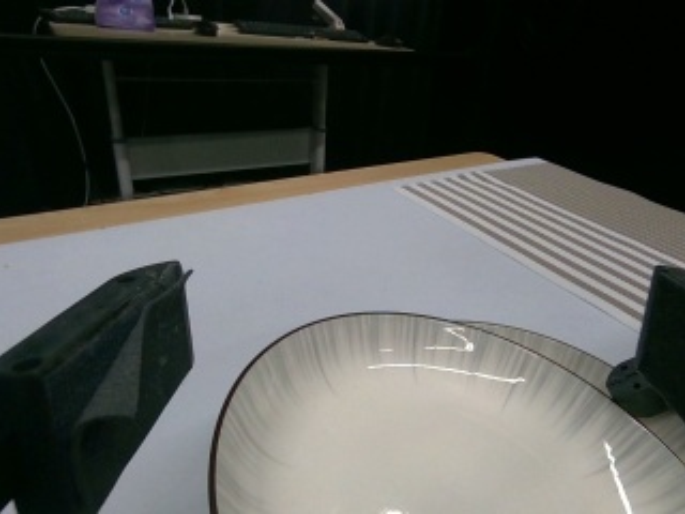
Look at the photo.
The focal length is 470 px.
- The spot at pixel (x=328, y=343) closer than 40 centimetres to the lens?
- yes
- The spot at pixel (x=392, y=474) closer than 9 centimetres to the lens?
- no
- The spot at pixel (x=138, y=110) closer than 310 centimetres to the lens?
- yes
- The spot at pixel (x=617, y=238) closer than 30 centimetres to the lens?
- no
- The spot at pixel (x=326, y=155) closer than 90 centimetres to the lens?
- no
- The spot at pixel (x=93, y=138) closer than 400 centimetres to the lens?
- yes
